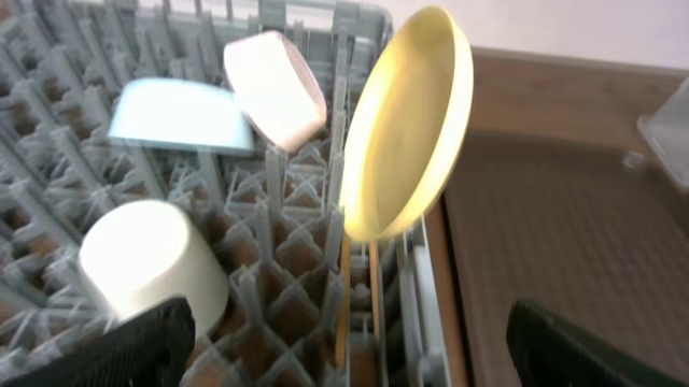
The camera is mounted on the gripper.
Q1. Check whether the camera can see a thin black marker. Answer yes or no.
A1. No

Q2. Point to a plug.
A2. This image doesn't seem to have a plug in it.

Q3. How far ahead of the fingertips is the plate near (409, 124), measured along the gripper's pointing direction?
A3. 0.22 m

